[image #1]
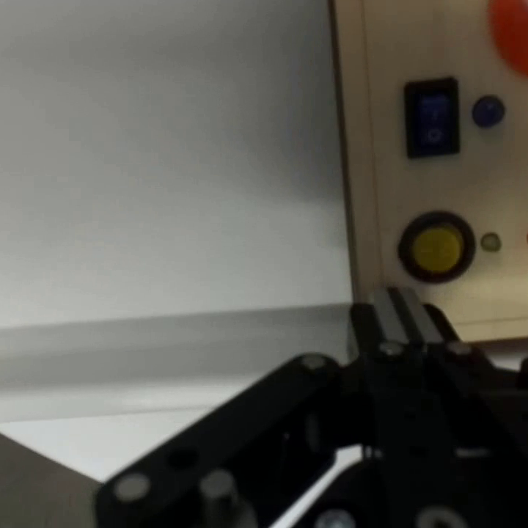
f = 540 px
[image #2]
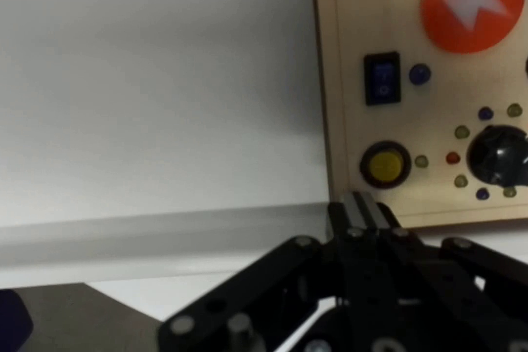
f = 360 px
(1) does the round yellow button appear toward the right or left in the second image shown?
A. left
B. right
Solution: B.
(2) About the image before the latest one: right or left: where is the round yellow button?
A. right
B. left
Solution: A.
